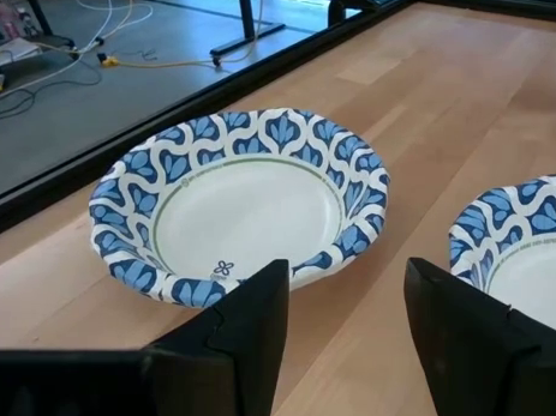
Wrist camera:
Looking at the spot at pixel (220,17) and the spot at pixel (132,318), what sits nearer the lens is the spot at pixel (132,318).
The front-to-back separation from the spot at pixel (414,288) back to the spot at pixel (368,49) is 38.3 cm.
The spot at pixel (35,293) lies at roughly 24.7 cm from the camera.
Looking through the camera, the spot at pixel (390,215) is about 26.3 cm away.
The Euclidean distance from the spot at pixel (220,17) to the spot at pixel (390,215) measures 267.4 cm.
